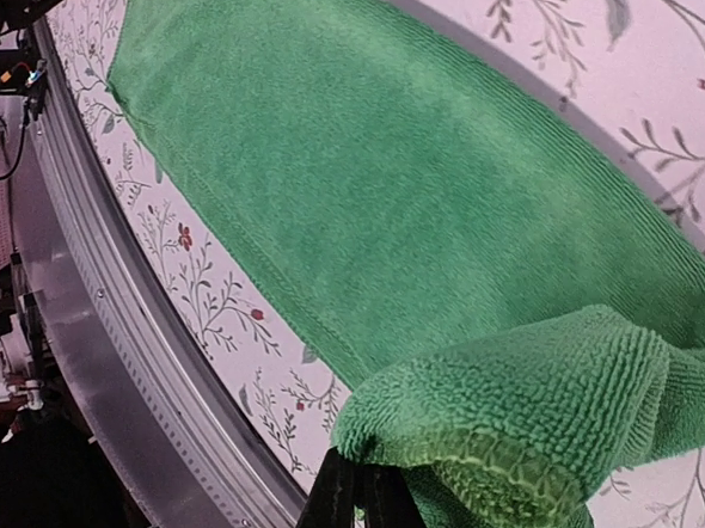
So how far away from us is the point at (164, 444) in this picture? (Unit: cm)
39.5 centimeters
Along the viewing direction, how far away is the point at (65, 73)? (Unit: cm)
35.6 centimeters
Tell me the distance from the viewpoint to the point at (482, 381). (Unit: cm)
7.4 centimeters
